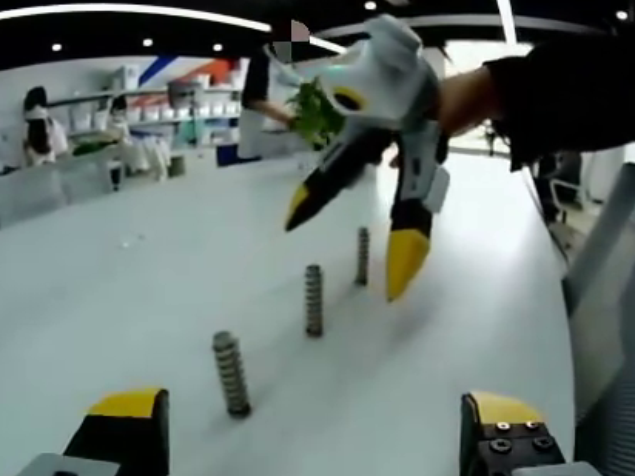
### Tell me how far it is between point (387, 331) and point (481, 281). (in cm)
It comes to 14.9 centimetres.

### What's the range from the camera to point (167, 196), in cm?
81.8 centimetres or so.

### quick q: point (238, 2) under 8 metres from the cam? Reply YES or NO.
YES

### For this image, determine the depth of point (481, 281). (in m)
Point (481, 281) sits about 0.331 metres away.

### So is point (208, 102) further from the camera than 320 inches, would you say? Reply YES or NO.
NO

